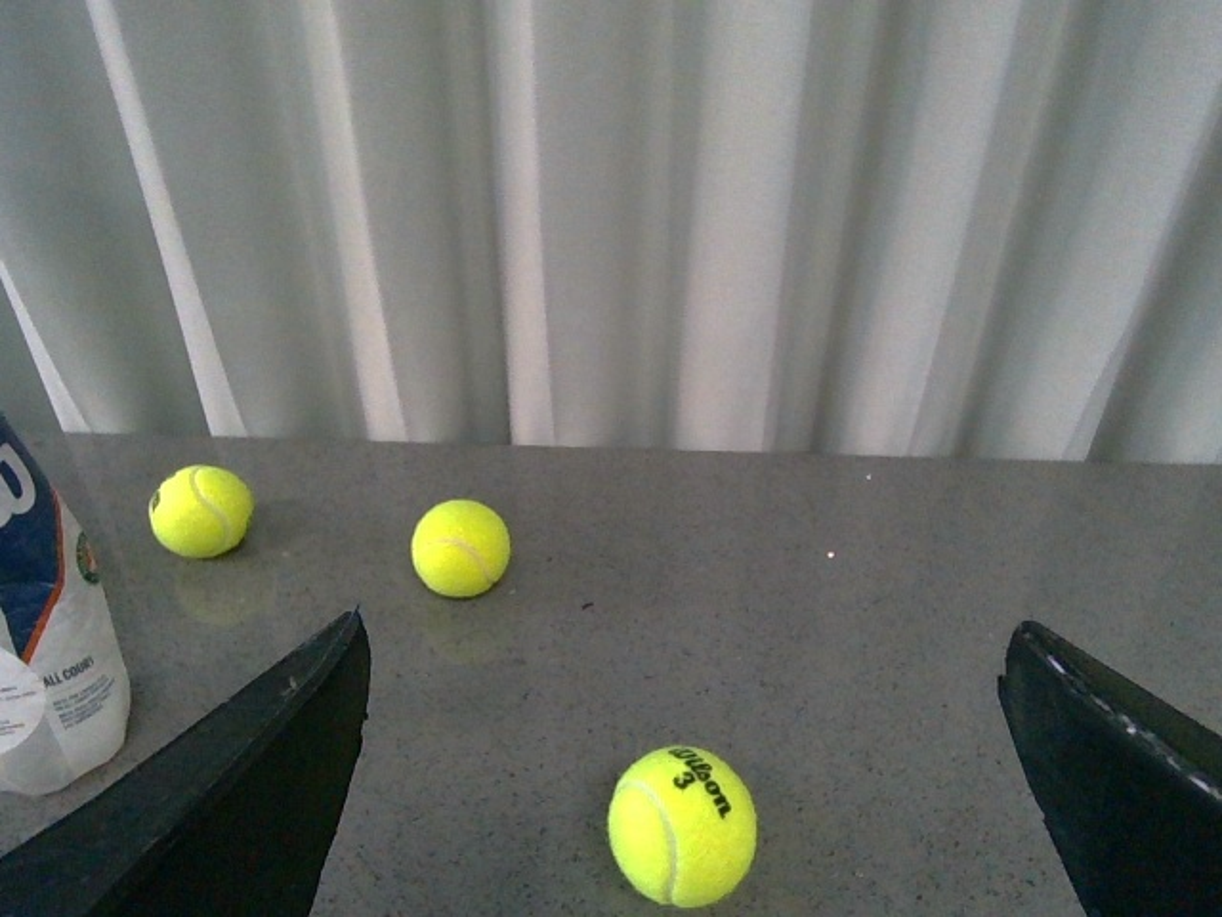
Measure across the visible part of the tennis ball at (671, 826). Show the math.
Physical span ≈ 6.5 cm
Edges: (608, 826), (755, 826)
Apparent span = 755 - 608 = 147 px
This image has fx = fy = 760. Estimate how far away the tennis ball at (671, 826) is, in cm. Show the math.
Depth = focal length * physical span / apparent span = 760 * 6.5 / 147 = 33.6 cm
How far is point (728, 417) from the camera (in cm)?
73.3
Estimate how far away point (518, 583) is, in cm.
55.2
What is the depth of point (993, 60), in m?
0.55
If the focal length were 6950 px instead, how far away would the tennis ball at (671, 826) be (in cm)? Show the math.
Depth = focal length * physical span / apparent span = 6950 * 6.5 / 147 = 307.3 cm
